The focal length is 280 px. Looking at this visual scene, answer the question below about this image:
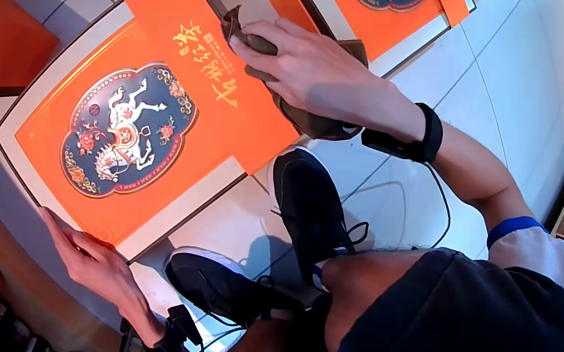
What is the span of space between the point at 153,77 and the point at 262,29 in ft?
0.44

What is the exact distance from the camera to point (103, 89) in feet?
0.89

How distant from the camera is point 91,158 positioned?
0.29 m

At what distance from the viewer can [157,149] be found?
0.31 m

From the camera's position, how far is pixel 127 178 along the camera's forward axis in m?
0.31

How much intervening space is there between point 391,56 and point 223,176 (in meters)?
0.29

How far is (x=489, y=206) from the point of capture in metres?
0.28

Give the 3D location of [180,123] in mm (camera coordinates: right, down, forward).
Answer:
(-118, -59, 311)

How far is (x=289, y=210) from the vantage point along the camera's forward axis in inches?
17.47

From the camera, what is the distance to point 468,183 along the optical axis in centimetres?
28.4

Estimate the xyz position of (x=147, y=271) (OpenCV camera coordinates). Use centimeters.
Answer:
(-24.6, 18.3, 46.3)

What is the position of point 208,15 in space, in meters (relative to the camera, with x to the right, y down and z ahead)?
(-0.086, -0.183, 0.281)

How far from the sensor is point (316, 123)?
32.2 cm

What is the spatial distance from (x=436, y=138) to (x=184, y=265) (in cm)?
41.0

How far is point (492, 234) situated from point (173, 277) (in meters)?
0.46

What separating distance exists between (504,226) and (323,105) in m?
0.23

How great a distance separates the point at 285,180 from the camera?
0.44 m
